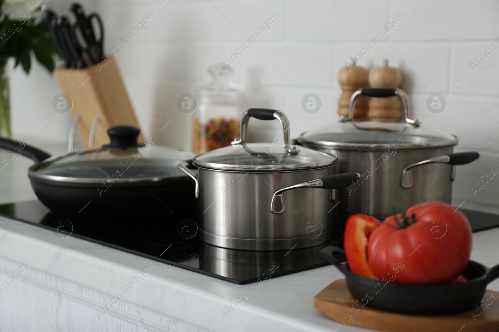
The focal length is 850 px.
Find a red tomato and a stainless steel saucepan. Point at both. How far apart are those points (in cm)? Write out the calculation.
Red tomato: pixel (421, 245), depth ≈ 81.8 cm
Stainless steel saucepan: pixel (263, 187), depth ≈ 100.5 cm
Gap in the image plane ≈ 15.7 cm
Depth gap = 100.5 − 81.8 = 18.7 cm
Straight-line distance = √(gap in the image plane² + depth gap²) = √(15.7² + 18.7²) = 24.4 cm
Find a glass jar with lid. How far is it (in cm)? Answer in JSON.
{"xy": [217, 111], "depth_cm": 157.1}
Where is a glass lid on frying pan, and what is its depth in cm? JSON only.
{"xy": [114, 161], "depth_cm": 117.3}
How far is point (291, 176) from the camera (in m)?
1.011
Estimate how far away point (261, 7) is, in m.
1.515
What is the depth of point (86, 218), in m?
1.142
